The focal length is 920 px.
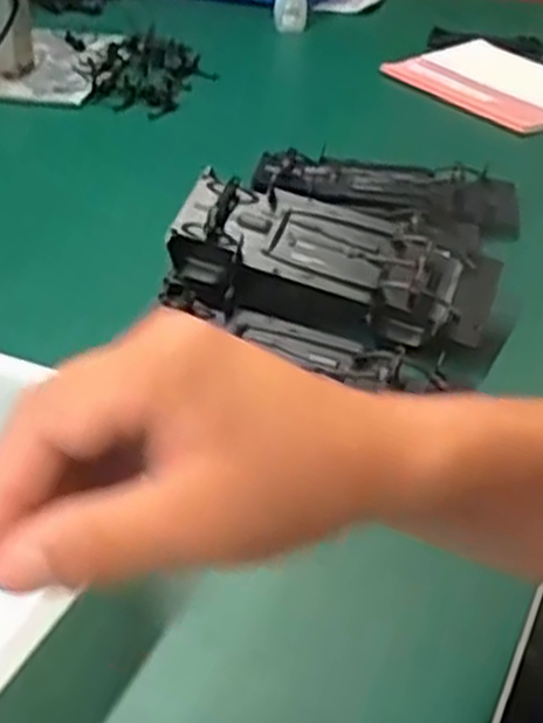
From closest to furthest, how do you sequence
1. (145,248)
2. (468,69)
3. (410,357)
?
(410,357) → (145,248) → (468,69)

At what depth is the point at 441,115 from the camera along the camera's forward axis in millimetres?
899

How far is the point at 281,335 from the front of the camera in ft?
1.752

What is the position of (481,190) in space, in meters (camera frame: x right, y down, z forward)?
(0.154, -0.126, 0.686)

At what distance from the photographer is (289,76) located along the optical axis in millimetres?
1001

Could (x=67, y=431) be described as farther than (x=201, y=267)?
No

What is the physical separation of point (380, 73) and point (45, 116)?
350 mm

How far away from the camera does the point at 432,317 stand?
0.538m

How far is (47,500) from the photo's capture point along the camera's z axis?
243mm

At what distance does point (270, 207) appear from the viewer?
579mm

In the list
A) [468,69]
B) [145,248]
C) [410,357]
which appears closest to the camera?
[410,357]

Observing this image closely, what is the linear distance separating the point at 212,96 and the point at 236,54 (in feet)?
0.326

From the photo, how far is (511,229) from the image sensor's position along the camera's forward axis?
67.6cm

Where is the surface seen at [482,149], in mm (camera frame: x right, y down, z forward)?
(199, -200, 882)

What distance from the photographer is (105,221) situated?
0.790 m

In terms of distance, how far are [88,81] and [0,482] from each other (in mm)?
738

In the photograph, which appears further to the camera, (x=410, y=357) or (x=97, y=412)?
(x=410, y=357)

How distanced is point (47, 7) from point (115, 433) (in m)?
1.020

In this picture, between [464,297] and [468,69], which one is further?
[468,69]

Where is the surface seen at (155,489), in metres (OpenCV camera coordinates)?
(-0.030, 0.033, 0.237)

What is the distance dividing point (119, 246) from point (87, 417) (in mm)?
567

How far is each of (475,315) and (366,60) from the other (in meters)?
0.562

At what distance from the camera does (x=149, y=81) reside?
0.899m
